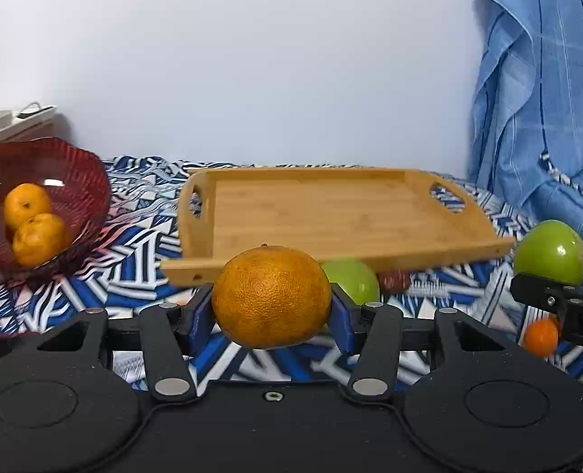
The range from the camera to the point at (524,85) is 532 mm.
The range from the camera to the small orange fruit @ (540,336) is 210 mm.
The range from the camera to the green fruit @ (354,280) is 230 mm.
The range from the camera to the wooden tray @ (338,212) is 409 mm.
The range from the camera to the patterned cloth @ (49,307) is 243 mm.
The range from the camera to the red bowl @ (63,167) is 353 mm.
